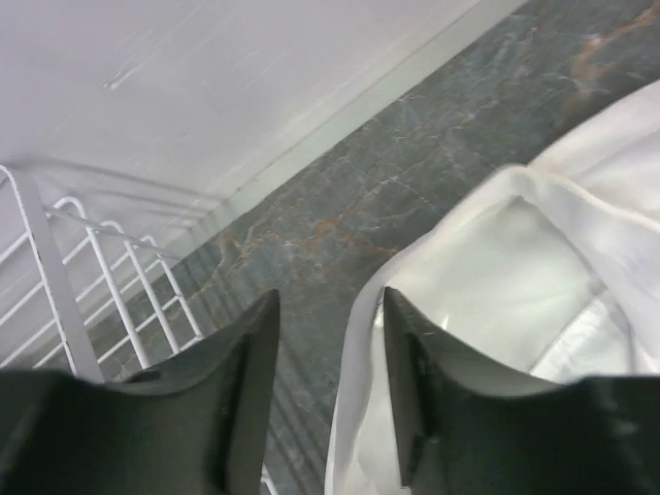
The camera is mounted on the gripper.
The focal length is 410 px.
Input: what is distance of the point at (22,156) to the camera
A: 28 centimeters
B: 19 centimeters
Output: B
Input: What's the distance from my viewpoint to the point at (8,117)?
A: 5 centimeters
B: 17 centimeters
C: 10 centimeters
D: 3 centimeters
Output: B
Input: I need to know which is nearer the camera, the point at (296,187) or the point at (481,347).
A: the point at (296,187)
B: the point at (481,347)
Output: B
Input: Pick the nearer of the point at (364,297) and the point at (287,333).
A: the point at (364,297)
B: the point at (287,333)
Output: A
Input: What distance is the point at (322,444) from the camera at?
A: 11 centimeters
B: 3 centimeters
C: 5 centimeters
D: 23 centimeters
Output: D
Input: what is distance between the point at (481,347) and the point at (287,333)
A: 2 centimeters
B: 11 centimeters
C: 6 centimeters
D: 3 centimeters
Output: B
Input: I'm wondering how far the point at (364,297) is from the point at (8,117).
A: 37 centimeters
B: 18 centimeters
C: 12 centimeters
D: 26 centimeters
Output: B
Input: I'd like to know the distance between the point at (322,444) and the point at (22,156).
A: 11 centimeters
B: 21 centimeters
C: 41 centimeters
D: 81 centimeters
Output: B
